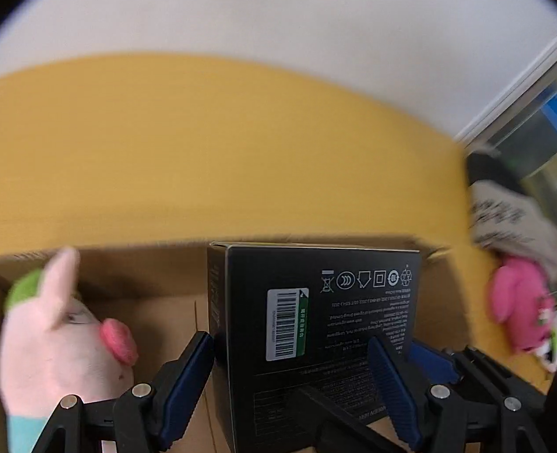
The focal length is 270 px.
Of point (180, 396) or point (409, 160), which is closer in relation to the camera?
point (180, 396)

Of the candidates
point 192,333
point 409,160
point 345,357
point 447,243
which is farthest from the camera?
point 409,160

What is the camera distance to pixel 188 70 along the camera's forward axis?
42.2 cm

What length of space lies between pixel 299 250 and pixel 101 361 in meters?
0.12

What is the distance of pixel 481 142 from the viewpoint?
629 millimetres

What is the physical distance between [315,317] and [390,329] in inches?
1.80

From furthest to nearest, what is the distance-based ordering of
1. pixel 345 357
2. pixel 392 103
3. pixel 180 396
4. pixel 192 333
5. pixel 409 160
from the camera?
pixel 392 103
pixel 409 160
pixel 192 333
pixel 345 357
pixel 180 396

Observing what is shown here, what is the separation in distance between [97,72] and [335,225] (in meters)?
0.49

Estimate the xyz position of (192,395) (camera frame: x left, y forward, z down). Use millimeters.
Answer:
(33, 83, 62)

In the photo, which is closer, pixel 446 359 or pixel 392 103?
pixel 446 359

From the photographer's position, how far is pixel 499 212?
43.1 cm

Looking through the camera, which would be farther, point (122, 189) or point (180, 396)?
point (122, 189)

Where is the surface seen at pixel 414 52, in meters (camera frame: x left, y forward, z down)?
(-0.309, 0.490, -0.427)

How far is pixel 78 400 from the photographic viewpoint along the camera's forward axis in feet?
0.20

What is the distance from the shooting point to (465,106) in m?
0.63

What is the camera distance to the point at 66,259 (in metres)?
0.12

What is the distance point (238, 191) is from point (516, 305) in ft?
1.72

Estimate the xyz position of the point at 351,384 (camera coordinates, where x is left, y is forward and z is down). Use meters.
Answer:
(-0.034, 0.109, 0.073)

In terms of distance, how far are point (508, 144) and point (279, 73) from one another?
75.8 cm

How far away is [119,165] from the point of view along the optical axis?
277mm

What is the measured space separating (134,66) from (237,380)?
53.3 centimetres

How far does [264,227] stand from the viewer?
0.30 m

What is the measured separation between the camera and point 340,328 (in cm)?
10.8
